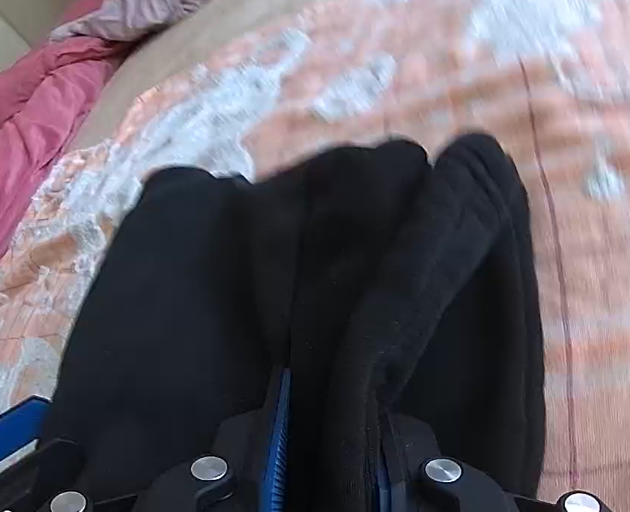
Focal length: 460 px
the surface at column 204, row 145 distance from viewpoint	39 centimetres
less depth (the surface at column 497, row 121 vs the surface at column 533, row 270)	the surface at column 533, row 270
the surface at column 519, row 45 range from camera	24 centimetres
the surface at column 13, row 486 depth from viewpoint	12 centimetres
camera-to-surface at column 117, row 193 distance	44 centimetres
